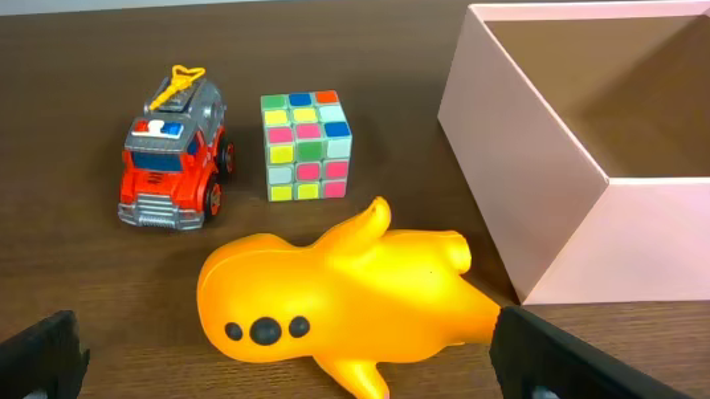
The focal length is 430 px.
Relative to the yellow toy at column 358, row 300, does the colourful puzzle cube at column 305, row 121 belong to the background or the foreground of the shot?
the background
Sorting the colourful puzzle cube at column 305, row 121 and the yellow toy by pixel row counted from the top, smallest first, which ends up first in the list: the yellow toy or the colourful puzzle cube at column 305, row 121?
the colourful puzzle cube
Tapping the truck on its right edge sends it which way, toward the centre or away from the centre of the image?
away from the centre
A tool is carried from the truck straight over to the colourful puzzle cube at column 305, row 121. Does it head left or right in the picture?
right
